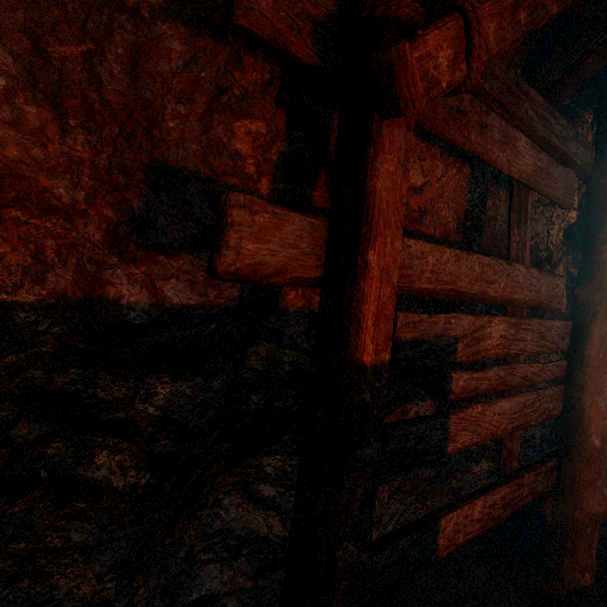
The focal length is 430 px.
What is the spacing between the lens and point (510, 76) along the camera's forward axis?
211 centimetres

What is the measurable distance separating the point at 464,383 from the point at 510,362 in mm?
546

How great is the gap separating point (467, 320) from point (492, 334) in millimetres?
299

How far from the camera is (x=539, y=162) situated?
7.96 feet

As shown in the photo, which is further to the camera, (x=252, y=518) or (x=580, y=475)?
(x=580, y=475)

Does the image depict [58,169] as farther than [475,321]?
No

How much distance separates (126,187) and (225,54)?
556 mm

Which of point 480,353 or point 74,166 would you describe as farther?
point 480,353

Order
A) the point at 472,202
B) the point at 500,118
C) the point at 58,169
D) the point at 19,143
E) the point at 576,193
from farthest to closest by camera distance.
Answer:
the point at 576,193, the point at 472,202, the point at 500,118, the point at 58,169, the point at 19,143

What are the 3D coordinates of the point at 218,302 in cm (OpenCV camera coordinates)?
(-33, -1, 170)

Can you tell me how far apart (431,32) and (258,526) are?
2389 mm

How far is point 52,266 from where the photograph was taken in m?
1.36

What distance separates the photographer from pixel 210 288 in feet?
5.41

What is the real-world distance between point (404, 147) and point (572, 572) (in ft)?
11.1

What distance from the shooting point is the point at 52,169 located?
129 cm

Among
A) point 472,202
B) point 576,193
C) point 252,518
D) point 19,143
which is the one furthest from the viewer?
point 576,193

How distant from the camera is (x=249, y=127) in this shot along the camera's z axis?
1.51 metres

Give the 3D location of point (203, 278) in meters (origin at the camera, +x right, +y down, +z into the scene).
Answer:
(-0.37, -0.09, 1.62)

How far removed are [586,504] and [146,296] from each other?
3.29 m

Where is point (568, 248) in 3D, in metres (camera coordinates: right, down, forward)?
(2.65, -0.56, 4.10)

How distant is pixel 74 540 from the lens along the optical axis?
66.2 inches

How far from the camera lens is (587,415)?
2.94 metres

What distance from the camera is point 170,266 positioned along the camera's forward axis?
1556mm
